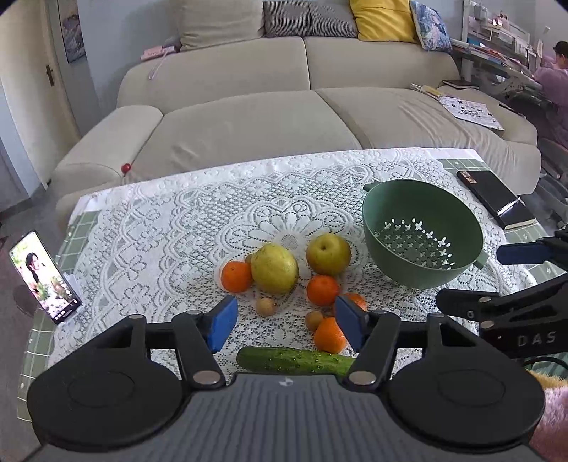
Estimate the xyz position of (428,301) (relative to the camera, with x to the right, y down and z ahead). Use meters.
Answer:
(0.211, 0.093, 0.342)

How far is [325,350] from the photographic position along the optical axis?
0.285 metres

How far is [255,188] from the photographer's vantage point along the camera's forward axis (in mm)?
554

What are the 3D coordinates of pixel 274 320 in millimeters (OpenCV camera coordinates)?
(-15, 112, 347)

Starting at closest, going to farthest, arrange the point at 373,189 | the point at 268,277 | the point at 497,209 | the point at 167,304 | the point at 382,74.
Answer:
the point at 268,277, the point at 167,304, the point at 373,189, the point at 497,209, the point at 382,74

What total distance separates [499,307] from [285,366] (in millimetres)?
225

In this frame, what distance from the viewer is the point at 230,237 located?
45.7 cm

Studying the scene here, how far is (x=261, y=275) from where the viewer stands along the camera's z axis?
34.2cm

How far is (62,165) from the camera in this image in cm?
63.4

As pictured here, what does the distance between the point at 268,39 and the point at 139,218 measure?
1.091 metres

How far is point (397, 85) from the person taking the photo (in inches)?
45.71

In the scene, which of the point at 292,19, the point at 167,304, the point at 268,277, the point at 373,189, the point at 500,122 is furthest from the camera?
the point at 292,19

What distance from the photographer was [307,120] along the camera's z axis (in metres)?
0.819

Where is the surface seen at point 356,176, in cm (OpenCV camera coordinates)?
(15.9, -13.7, 56.8)

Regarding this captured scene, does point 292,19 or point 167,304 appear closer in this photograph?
point 167,304

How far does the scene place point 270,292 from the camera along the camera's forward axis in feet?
1.159

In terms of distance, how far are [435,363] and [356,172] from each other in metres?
0.565

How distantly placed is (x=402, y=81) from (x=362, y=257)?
125.5 centimetres

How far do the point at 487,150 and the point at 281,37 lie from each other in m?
1.081

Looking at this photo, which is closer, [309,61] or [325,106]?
[325,106]

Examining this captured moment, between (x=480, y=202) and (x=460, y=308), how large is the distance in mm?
514

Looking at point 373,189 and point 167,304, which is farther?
point 373,189

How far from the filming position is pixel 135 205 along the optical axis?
54.8 centimetres
